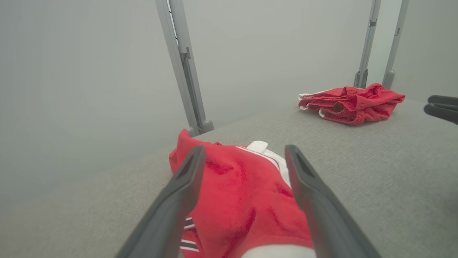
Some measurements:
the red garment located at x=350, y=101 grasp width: 0.070m
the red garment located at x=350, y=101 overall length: 0.172m
